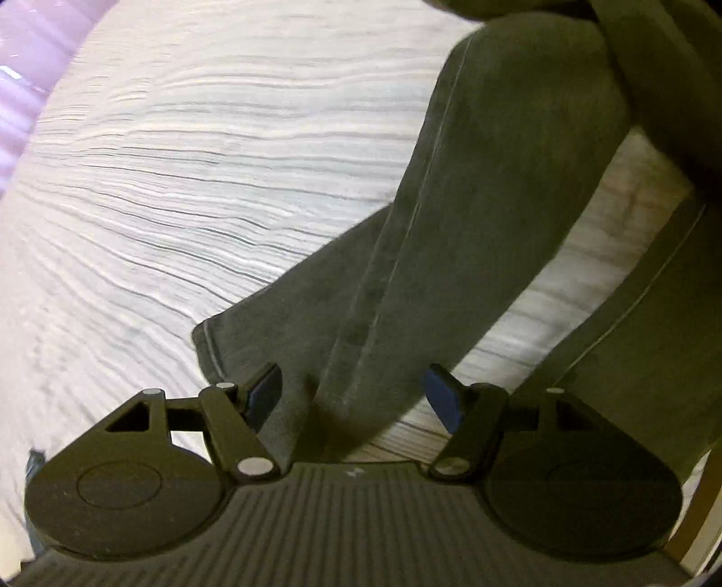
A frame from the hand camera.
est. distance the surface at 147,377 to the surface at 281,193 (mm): 192
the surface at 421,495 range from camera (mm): 52
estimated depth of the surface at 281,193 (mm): 223
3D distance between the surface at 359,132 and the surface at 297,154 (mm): 47
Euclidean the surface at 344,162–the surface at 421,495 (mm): 203
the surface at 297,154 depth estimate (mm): 224
